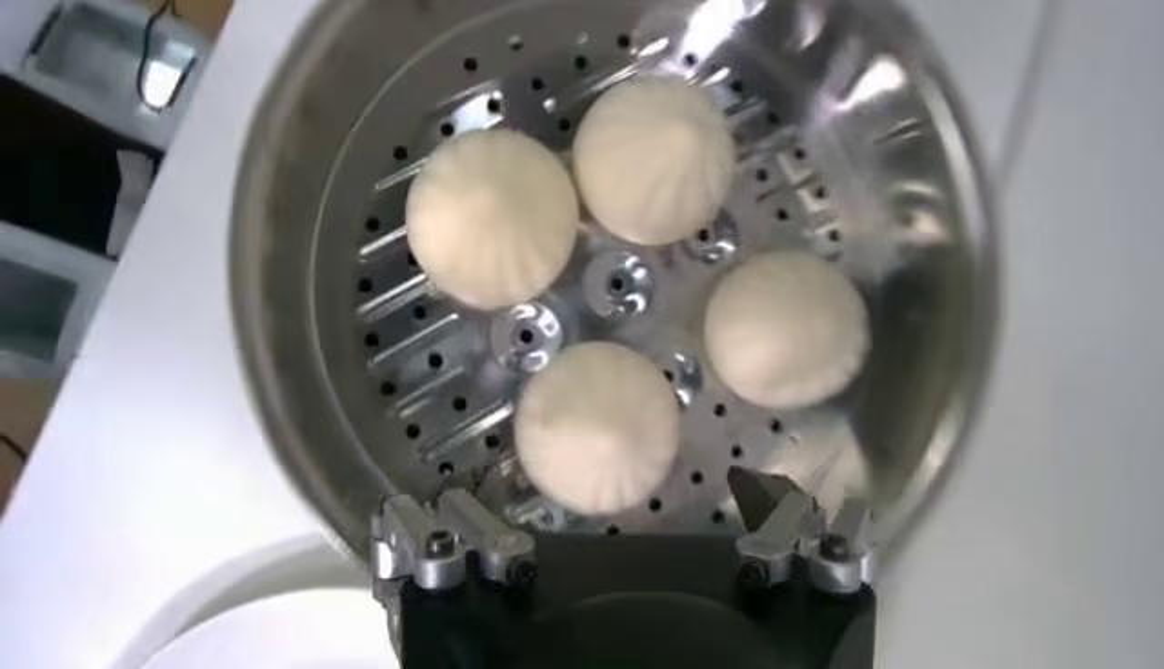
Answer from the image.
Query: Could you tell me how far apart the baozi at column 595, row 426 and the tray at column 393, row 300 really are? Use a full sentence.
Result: From the baozi to the tray it is 10.9 cm.
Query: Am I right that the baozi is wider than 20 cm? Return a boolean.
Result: False
